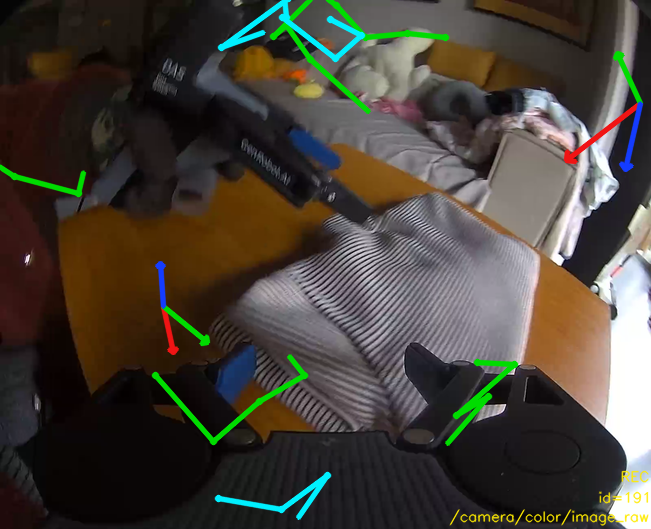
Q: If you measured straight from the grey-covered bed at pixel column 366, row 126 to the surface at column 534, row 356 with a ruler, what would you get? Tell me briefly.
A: Close to 107.0 centimetres.
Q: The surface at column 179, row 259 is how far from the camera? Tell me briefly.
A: Estimated at 25.7 centimetres.
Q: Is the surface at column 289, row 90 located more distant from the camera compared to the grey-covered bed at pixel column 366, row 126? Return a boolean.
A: True
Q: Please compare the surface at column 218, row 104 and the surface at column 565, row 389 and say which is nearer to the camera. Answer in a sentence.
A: The surface at column 218, row 104 is nearer.
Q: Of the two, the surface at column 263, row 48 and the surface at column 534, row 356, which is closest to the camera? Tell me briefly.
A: Going with the surface at column 534, row 356.
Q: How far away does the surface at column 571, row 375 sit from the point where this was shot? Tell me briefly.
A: Roughly 22.4 centimetres.
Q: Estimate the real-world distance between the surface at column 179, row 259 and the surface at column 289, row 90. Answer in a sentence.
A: It comes to 160.3 centimetres.
